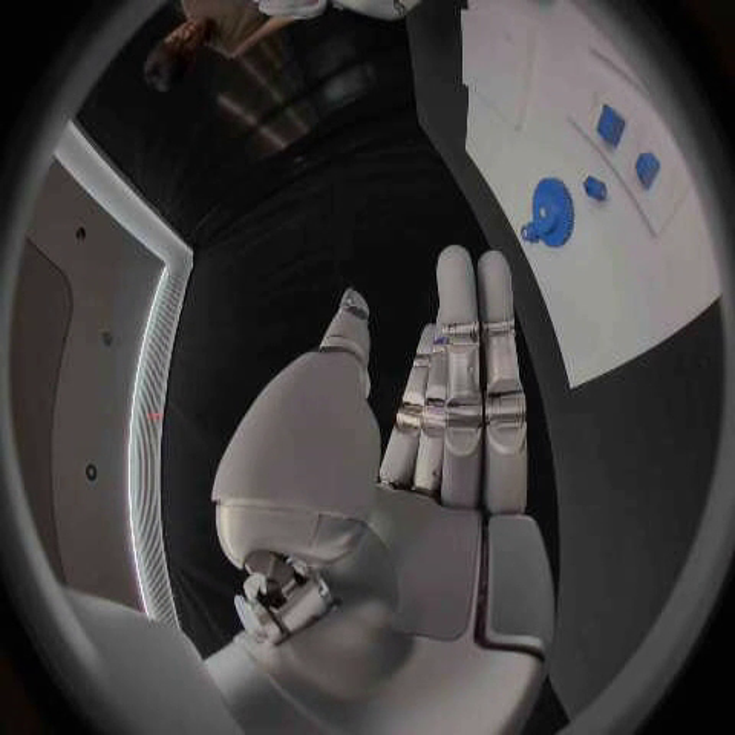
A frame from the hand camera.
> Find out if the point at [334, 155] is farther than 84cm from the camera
Yes.
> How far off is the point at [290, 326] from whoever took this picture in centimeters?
Depth: 87.7cm.
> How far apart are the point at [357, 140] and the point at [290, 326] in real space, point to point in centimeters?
About 106.2cm, straight-line.
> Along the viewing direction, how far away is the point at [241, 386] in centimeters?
Looks like 87.7cm.
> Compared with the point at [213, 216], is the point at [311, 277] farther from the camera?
No.
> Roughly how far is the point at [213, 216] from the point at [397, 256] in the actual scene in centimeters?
It comes to 151.9cm.
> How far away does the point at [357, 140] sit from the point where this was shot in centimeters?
I'd say 103.5cm.
